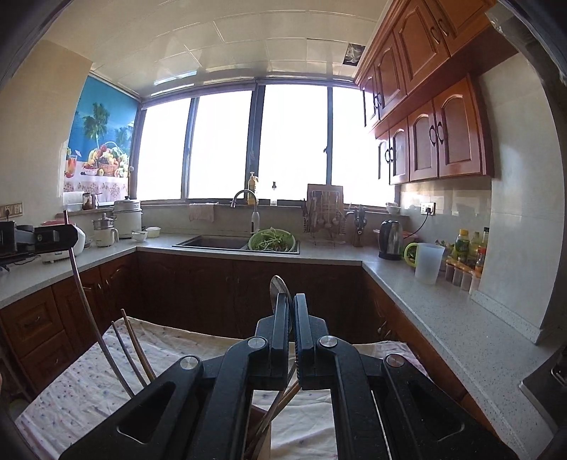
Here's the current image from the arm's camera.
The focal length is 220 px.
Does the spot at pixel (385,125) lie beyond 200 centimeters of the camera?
no
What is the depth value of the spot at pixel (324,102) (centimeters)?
169.5 centimeters
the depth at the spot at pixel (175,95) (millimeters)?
1671 millimeters
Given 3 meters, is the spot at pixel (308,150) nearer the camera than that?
yes
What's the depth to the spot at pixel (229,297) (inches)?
48.3 inches
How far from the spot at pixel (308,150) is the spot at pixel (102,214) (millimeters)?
1715 millimeters
